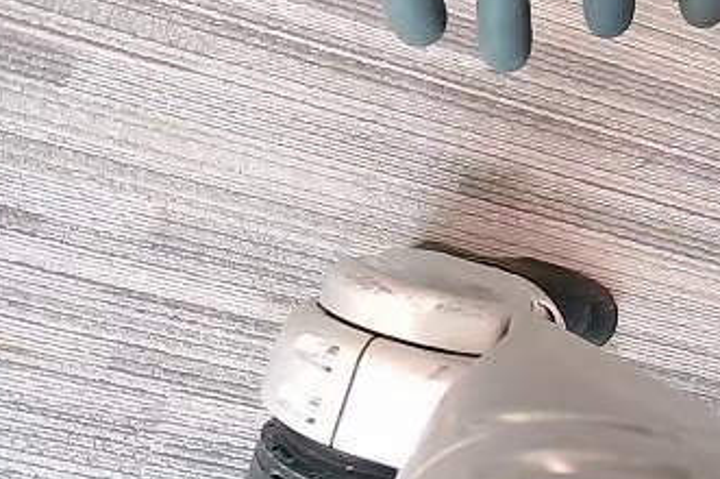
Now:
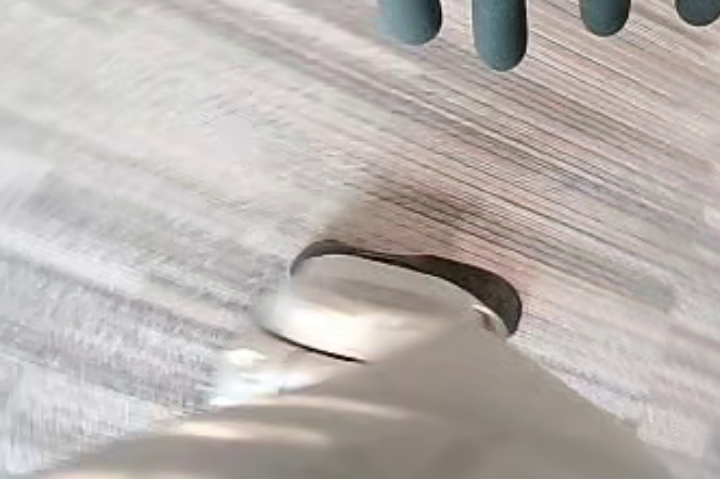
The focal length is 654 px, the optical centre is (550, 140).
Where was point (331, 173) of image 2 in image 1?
[419, 177]
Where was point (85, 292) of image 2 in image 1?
[213, 318]
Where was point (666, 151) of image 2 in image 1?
out of view
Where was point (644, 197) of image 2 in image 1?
out of view
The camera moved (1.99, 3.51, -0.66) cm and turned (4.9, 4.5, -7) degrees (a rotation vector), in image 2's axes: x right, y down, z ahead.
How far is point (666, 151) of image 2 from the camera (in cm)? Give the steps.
Same point in image 1: out of view, so can't triangulate
Depth ≈ 63.3 cm
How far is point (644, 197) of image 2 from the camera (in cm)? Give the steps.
Same point in image 1: out of view, so can't triangulate
Depth ≈ 61.9 cm
